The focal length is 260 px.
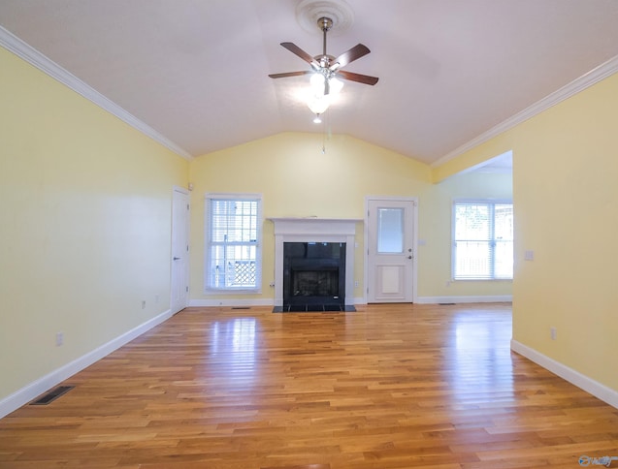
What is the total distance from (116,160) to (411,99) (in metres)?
3.51

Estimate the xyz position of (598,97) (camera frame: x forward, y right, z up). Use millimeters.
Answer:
(2159, 2389, 1134)

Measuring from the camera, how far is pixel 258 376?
2387mm

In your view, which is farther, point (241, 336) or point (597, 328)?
point (241, 336)

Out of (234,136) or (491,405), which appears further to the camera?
(234,136)

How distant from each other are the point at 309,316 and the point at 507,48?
12.8 feet

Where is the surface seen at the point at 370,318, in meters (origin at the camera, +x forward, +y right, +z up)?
(4.17, 0.98, -1.34)

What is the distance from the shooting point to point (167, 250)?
4011mm

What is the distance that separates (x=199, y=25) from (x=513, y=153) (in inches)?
138

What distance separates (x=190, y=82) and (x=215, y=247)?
282 cm

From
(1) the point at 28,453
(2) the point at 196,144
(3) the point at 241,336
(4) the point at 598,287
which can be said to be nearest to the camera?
(1) the point at 28,453

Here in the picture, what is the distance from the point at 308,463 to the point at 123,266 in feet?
9.22

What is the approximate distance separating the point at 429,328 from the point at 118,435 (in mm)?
3554

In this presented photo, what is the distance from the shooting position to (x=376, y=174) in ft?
16.6

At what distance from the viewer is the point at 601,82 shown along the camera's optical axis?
213 cm

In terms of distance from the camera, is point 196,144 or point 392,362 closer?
point 392,362

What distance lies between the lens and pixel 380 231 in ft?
16.6

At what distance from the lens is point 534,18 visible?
185cm

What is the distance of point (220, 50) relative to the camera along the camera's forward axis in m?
2.43

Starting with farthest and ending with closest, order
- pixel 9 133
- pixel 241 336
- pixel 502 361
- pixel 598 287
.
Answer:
pixel 241 336 > pixel 502 361 > pixel 598 287 > pixel 9 133

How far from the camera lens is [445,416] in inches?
73.8

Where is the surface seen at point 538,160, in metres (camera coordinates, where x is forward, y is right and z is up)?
(2.72, 2.39, 0.77)

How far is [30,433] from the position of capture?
1.67 m
